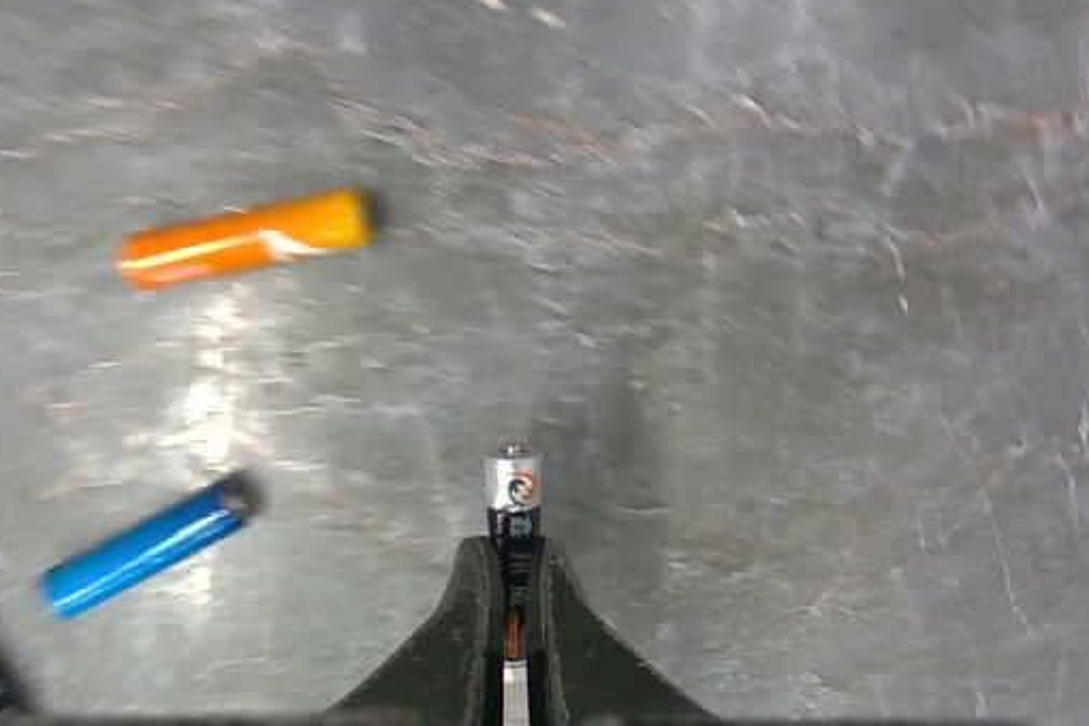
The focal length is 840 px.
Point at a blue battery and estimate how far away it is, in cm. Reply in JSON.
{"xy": [216, 511], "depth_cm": 15.6}
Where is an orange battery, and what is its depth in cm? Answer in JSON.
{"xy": [278, 233], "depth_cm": 14.4}
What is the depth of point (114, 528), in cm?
16.7
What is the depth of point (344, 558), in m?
0.168
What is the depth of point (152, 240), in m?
0.146
